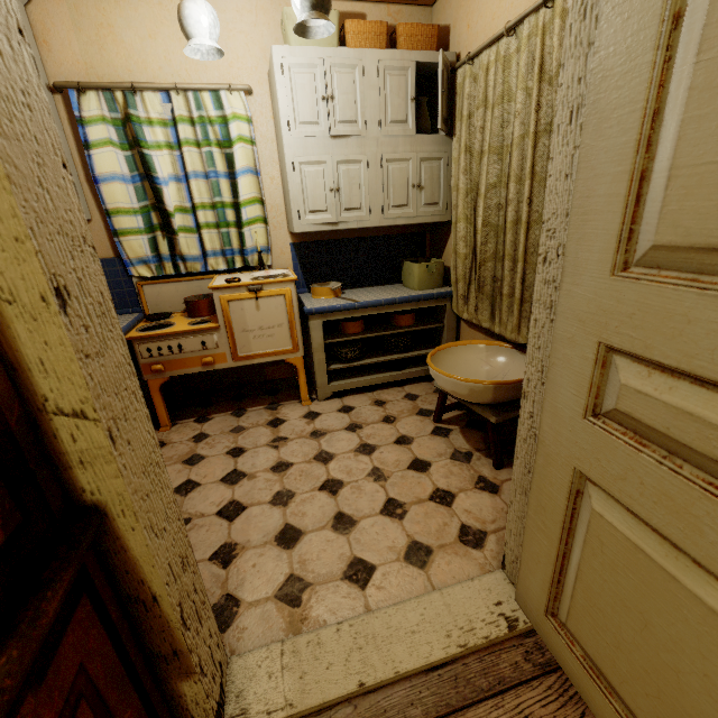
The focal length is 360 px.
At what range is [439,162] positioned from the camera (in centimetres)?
278

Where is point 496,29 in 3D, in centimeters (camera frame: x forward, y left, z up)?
(219, -84, 201)

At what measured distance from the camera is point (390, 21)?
278 cm

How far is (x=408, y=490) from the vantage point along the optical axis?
2.01m

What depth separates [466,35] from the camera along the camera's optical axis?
247 centimetres

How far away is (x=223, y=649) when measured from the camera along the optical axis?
4.05 ft

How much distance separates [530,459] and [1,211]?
1413mm

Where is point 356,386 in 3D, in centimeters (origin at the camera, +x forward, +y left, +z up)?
(308, 2, -24)

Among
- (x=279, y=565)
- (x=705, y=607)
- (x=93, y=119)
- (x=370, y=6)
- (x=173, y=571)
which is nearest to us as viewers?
(x=705, y=607)

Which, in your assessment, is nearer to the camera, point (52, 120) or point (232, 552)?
point (52, 120)

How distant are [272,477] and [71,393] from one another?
5.56 feet

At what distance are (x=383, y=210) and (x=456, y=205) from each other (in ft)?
1.81

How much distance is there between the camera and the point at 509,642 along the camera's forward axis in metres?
1.28

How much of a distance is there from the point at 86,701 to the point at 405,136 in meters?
3.12

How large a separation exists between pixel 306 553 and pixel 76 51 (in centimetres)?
344

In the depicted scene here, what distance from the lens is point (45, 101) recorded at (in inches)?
25.4

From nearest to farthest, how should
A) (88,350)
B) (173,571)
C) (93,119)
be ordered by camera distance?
1. (88,350)
2. (173,571)
3. (93,119)

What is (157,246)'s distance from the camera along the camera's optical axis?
9.27ft

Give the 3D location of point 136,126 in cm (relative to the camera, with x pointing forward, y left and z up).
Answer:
(251, 156, 163)

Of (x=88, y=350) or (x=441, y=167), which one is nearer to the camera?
(x=88, y=350)

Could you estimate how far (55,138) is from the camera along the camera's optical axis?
66cm

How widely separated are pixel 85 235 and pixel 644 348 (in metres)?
1.17

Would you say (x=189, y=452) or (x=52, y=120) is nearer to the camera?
(x=52, y=120)
